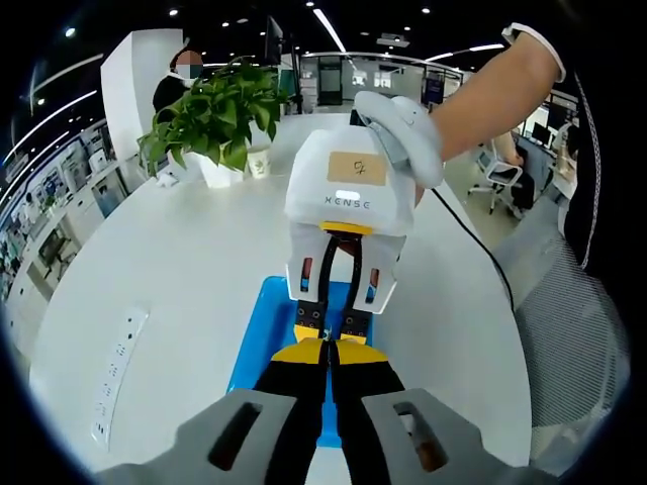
> Looking at this photo, is the container @ 259,345 farther from the camera than the point at 368,206?
Yes
> Which object, the point at 433,287 or the point at 264,123, has more distance to the camera?
The point at 264,123
> How far back from the lens is the point at 368,96 (centimeters)? No need to be exact.
9 cm
> Which of the point at 161,195 and the point at 248,133 is at the greater distance from the camera?
The point at 161,195
